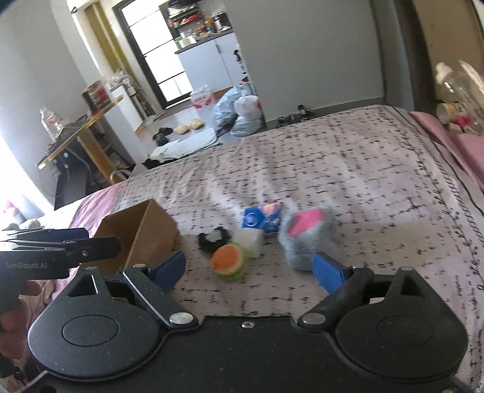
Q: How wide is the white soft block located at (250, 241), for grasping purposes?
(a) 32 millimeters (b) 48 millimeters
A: b
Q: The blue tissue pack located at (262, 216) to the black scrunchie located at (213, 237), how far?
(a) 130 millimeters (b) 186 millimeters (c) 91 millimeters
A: c
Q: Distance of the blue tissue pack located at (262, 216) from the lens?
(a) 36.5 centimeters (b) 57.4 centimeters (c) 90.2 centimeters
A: a
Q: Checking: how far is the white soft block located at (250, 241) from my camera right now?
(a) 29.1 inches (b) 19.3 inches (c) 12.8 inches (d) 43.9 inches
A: c
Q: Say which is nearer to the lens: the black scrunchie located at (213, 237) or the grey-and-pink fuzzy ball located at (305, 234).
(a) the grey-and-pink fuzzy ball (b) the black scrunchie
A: a
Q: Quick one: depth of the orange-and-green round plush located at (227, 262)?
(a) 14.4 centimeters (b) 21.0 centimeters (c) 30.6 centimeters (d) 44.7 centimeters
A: c
